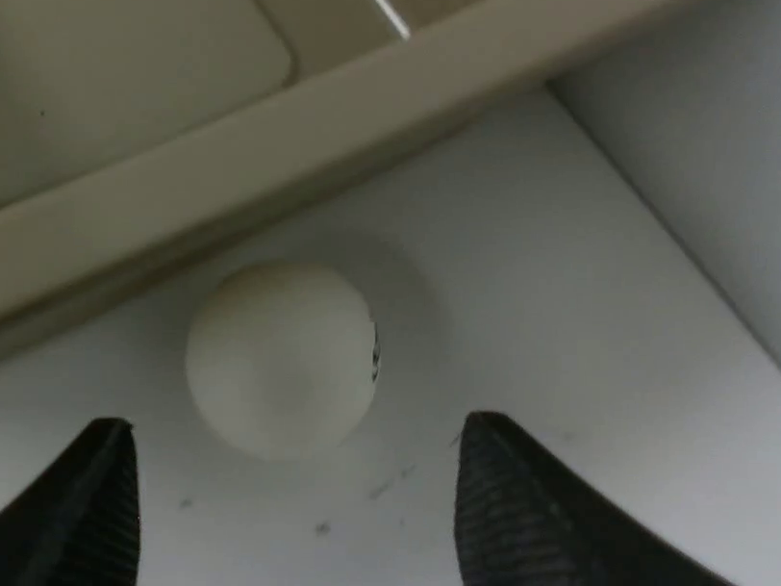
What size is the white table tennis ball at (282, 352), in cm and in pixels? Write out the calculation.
Real span ~ 3.9 cm
Opposite edges: (282, 263), (282, 458)
Span in the image = 458 - 263 = 195 px
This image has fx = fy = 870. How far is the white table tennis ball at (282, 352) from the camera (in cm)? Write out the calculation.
Depth = focal length * real span / span in the image = 870 * 3.9 / 195 = 17.4 cm
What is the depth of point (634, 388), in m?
0.214
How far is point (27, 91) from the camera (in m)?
0.231
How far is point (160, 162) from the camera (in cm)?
12.1
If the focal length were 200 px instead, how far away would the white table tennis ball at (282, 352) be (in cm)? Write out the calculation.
Depth = focal length * real span / span in the image = 200 * 3.9 / 195 = 4.0 cm
